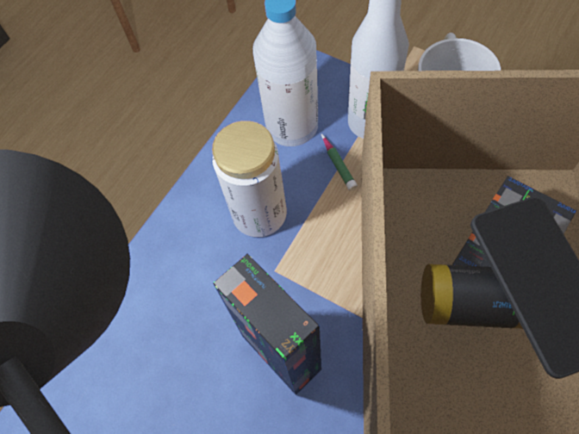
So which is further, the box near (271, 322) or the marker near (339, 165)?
The marker.
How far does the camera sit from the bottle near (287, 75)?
Approximately 588 mm.
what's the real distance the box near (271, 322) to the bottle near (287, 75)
Approximately 282 mm.
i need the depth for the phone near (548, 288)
Approximately 471 mm.
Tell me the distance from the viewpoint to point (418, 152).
Approximately 647 mm.
